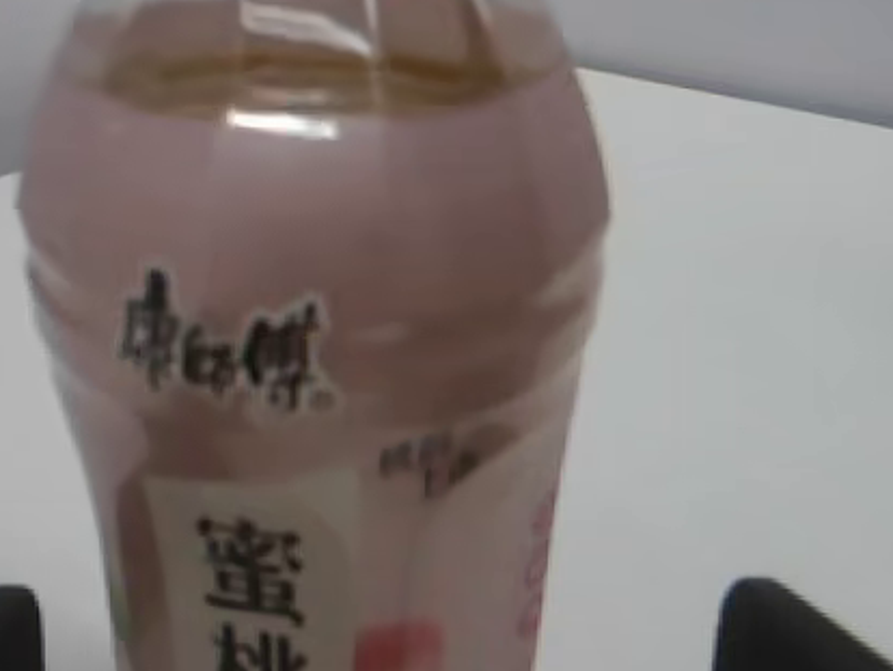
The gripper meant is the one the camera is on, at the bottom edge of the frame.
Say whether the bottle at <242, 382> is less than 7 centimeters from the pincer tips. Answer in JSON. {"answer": true}
